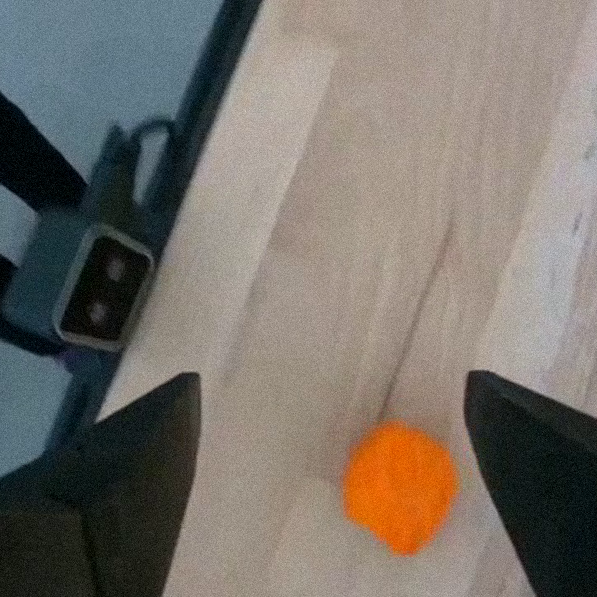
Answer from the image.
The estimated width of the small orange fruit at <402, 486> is 37 millimetres.
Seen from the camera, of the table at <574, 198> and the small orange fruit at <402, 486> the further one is the table.
